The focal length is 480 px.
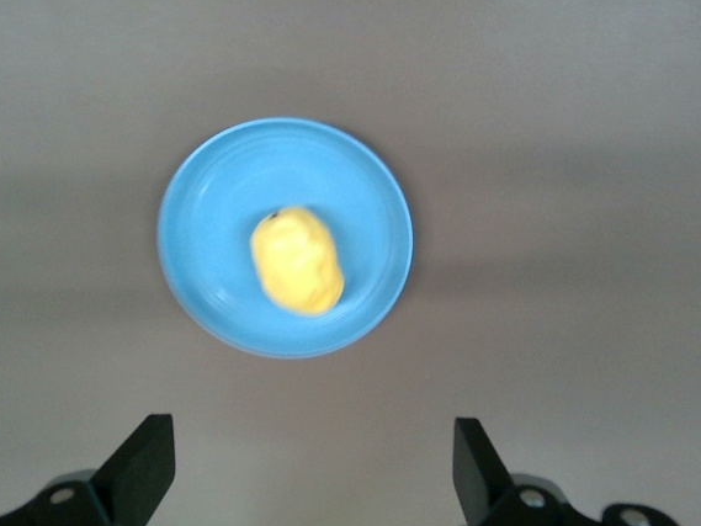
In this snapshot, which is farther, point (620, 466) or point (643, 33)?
point (620, 466)

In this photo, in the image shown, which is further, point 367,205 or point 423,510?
point 423,510

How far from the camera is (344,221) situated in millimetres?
391

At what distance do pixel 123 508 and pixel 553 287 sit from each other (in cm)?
38.8

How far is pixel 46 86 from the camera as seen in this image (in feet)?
1.143

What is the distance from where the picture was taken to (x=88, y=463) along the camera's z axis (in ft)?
1.558

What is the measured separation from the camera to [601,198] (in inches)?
15.51

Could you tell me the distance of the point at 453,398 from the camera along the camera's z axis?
1.513 feet

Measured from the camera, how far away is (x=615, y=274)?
0.419 m

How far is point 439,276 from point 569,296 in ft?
0.397

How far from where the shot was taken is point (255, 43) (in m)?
0.343

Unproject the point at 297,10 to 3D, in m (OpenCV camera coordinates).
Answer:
(-0.038, -0.181, 0.336)

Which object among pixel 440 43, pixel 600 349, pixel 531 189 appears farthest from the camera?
pixel 600 349

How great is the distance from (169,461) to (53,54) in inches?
12.91

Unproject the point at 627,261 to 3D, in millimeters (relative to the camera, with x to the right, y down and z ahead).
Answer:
(243, -1, 416)

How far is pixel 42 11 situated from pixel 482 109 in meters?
0.327

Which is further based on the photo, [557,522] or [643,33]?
[643,33]

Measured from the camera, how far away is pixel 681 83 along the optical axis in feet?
1.188

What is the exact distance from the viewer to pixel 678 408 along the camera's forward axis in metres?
0.475

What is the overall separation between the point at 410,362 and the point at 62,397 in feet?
1.079

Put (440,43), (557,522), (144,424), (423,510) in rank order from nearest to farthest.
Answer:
(557,522)
(144,424)
(440,43)
(423,510)

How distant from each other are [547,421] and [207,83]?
0.439 m

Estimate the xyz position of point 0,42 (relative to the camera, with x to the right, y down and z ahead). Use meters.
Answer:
(-0.252, -0.159, 0.337)
